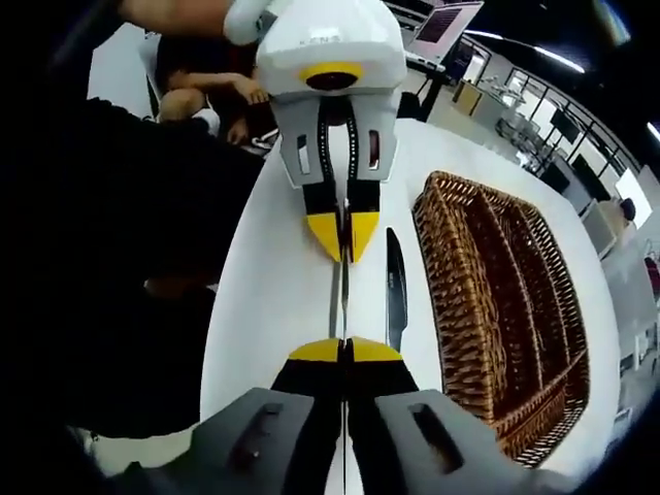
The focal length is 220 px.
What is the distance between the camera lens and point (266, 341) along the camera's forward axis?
0.142 meters

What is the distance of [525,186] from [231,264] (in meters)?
0.683

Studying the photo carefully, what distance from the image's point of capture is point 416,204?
9.45 inches

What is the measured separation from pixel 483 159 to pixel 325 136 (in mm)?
477

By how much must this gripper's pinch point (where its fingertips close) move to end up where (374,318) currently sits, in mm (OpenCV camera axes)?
(16, 8, 40)

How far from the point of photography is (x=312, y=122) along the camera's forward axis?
4.82 inches

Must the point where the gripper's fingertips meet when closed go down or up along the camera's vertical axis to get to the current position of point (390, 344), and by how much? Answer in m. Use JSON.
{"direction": "down", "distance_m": 0.028}

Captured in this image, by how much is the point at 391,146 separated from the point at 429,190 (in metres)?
0.099

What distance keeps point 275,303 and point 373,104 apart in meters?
0.158

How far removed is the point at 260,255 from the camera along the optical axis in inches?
7.15

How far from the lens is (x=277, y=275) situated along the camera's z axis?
0.174 m

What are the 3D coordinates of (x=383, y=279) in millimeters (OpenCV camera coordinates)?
(37, 35, 190)

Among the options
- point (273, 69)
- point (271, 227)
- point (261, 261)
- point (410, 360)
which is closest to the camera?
point (273, 69)

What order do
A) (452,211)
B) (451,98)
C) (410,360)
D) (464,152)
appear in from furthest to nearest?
(451,98) > (464,152) > (452,211) > (410,360)

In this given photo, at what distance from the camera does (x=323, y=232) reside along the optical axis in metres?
0.159

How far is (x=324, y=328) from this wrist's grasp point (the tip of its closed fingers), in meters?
0.040

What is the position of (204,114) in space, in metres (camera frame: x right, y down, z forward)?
(-0.401, -0.367, 0.466)

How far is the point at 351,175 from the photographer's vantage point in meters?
0.142

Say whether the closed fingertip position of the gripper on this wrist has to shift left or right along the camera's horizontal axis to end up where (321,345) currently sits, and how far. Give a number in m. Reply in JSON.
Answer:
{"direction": "left", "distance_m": 0.021}

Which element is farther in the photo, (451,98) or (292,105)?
(451,98)

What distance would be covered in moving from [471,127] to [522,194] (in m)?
3.911

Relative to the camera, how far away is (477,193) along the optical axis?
0.779ft

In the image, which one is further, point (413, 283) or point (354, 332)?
point (413, 283)

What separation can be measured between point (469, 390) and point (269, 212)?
0.236 meters

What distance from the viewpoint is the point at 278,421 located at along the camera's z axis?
0.144 ft

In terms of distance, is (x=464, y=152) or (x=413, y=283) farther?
(x=464, y=152)

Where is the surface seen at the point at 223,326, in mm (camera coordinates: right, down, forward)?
(-91, 66, 140)
